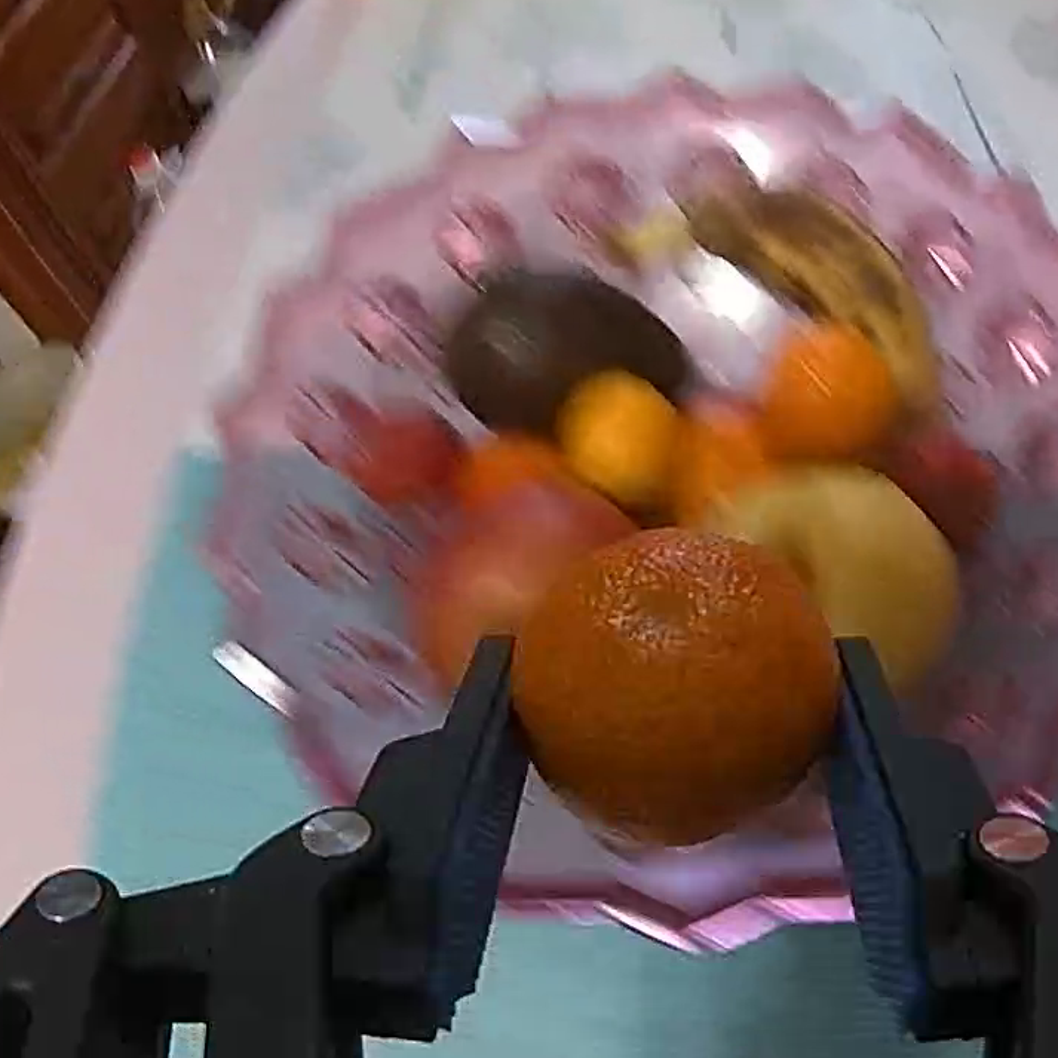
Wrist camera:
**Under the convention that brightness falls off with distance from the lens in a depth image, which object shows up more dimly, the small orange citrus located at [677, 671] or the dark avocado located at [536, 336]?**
The dark avocado.

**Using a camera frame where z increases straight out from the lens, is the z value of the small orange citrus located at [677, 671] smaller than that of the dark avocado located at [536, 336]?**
Yes.

